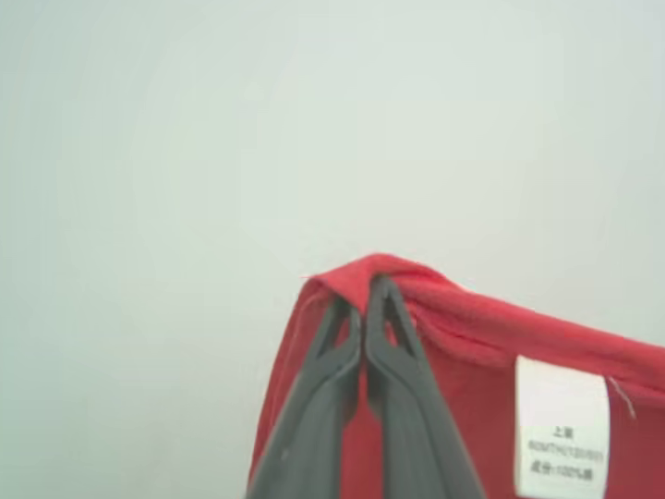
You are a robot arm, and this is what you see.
Query: What's the camera's distance to pixel [75, 270]?
(A) 179 millimeters
(B) 345 millimeters
Result: B
Query: What distance separates pixel [552, 208] from pixel [608, 261]?
(A) 105 millimeters
(B) 195 millimeters
Result: A
Query: What is the distance between the camera and pixel [268, 131]?
(A) 296 millimeters
(B) 415 millimeters
Result: B
Query: i need the depth for pixel [244, 37]
(A) 594 millimeters
(B) 392 millimeters
Result: B
Query: Pixel [608, 261] or pixel [402, 48]: which one is farther away from the camera?
(A) pixel [402, 48]
(B) pixel [608, 261]
Result: B
